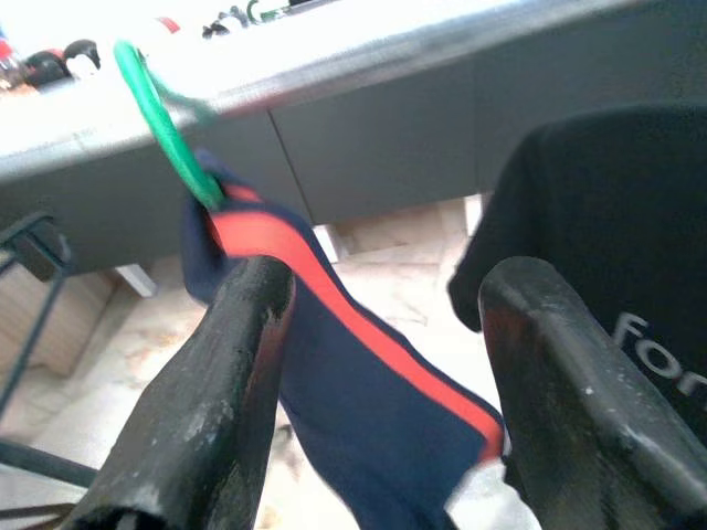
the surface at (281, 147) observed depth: 87 cm
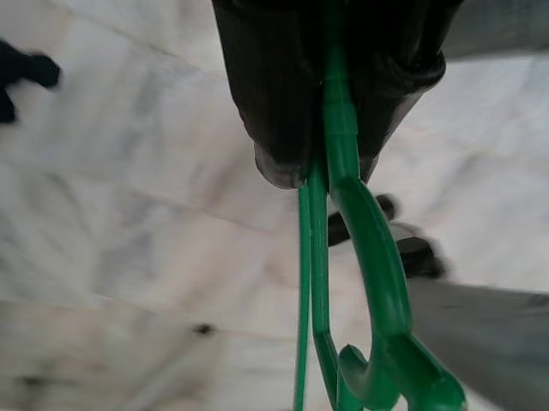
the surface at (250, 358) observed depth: 86 cm
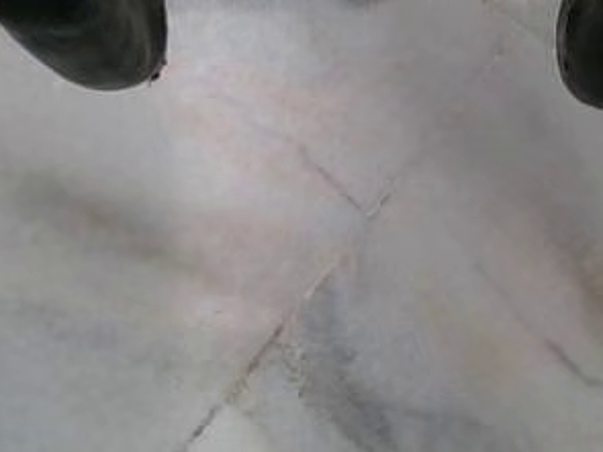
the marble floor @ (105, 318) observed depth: 66 cm
